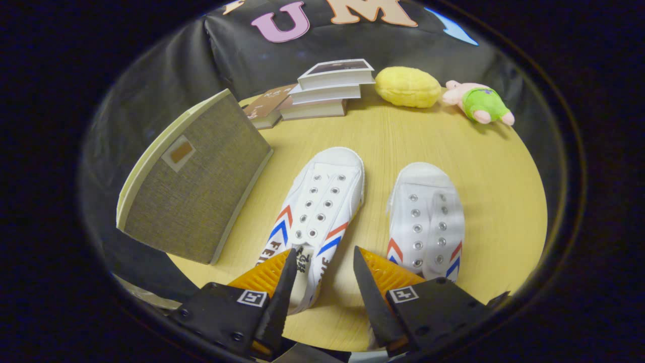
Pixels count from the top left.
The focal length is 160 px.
Operator: What's the depth to pixel (269, 227)?
A: 6.0 inches
B: 8.5 inches
Robot: B
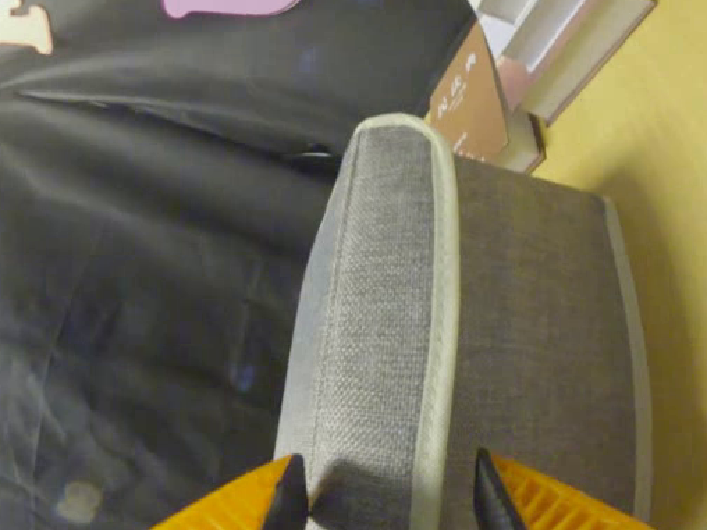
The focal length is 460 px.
Operator: What's the depth to pixel (472, 121)?
A: 18.0 inches
B: 28.2 inches
Robot: A
